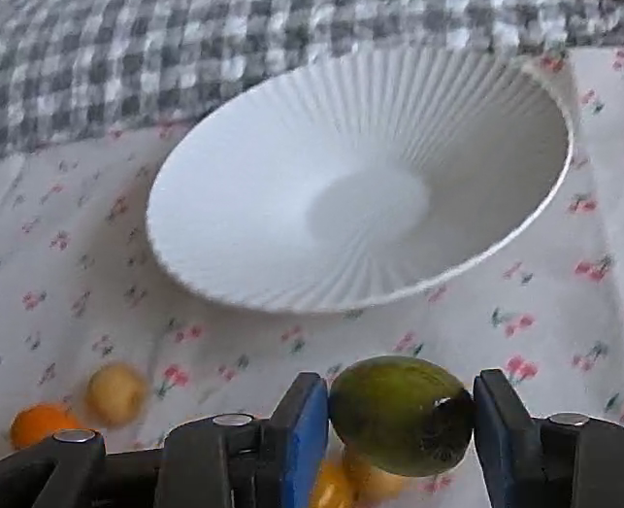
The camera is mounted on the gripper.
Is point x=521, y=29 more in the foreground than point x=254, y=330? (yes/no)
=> no
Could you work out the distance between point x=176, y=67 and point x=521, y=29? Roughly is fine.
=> 24 centimeters
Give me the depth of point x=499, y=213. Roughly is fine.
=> 32 centimeters
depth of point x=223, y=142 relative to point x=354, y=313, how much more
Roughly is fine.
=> 8 centimeters
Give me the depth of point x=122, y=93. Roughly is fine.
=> 51 centimeters
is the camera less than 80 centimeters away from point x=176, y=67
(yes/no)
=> yes
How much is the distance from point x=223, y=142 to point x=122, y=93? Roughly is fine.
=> 14 centimeters
